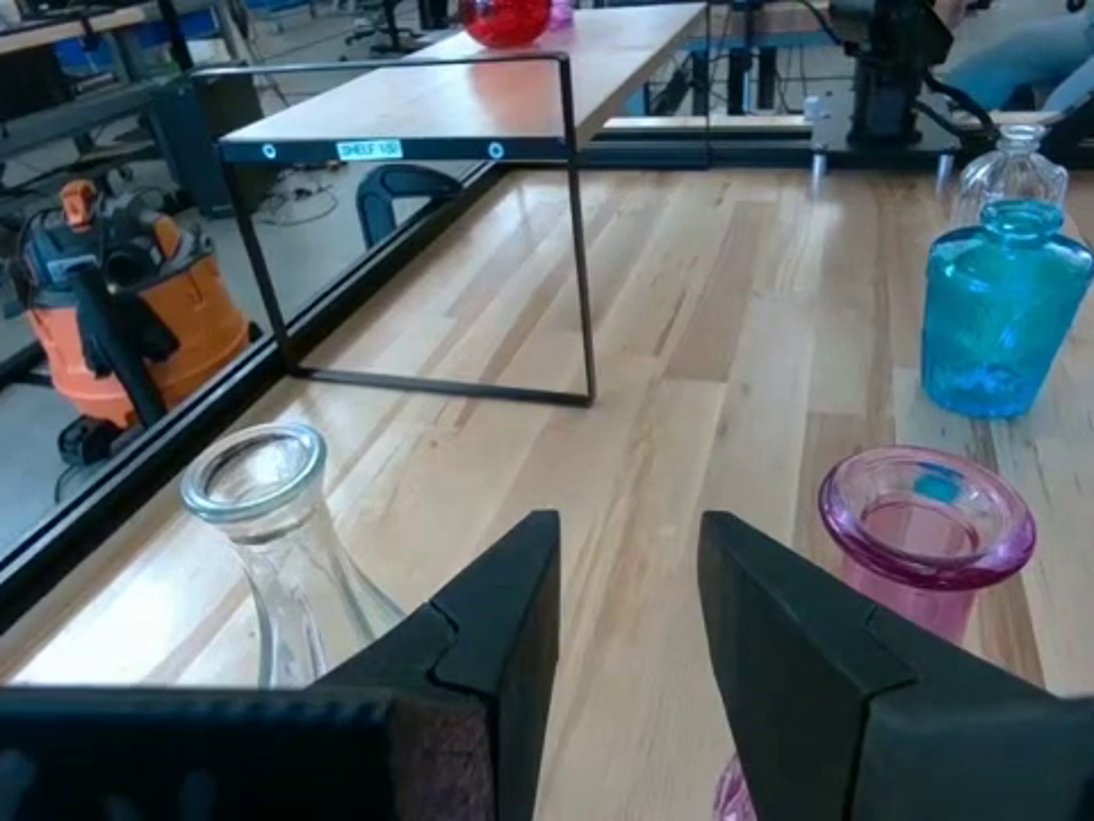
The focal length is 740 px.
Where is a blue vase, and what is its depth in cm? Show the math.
Location: (1010, 272)
Edges: (943, 406), (1041, 202)
Apparent size = √((1041 - 943)² + (406 - 202)²) = 226 px
Actual size ≈ 10.5 cm
Depth = focal length × actual size / apparent size = 740 × 10.5 / 226 = 34.4 cm
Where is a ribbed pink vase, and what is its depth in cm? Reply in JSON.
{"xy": [924, 516], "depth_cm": 13.0}
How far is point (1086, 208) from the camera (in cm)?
56.8
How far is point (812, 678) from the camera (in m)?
0.069
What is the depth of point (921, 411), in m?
0.381
